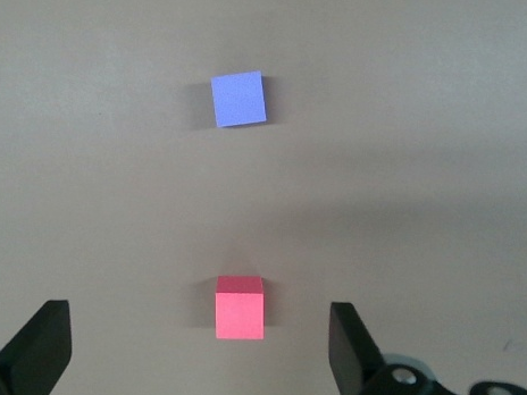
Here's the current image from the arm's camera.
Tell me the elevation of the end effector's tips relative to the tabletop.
43.5cm
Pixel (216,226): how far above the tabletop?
0.0cm
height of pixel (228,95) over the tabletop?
5.6cm
